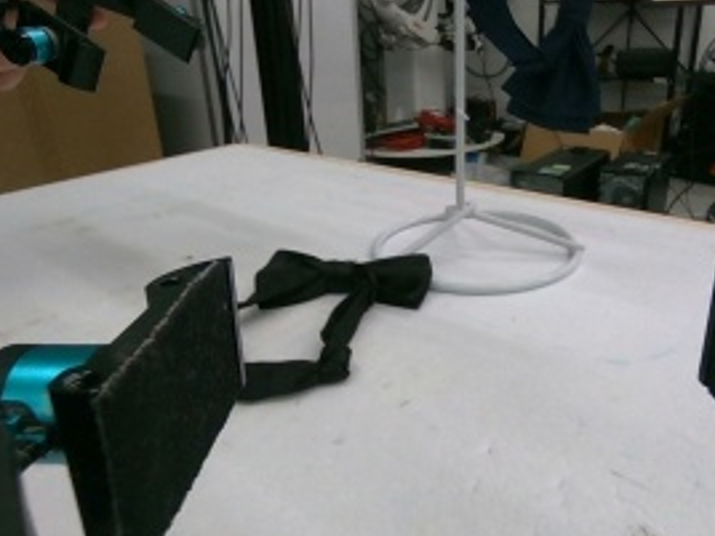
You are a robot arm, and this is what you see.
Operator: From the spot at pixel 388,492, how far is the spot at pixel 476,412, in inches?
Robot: I'd say 2.1 in.
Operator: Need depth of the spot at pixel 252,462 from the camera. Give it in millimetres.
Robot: Roughly 216 mm.
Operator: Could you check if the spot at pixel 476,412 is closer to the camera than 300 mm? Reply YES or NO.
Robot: YES.
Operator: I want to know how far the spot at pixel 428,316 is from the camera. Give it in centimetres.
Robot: I'd estimate 30.7 cm.
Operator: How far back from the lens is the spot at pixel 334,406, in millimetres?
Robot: The camera is 242 mm from the spot at pixel 334,406.
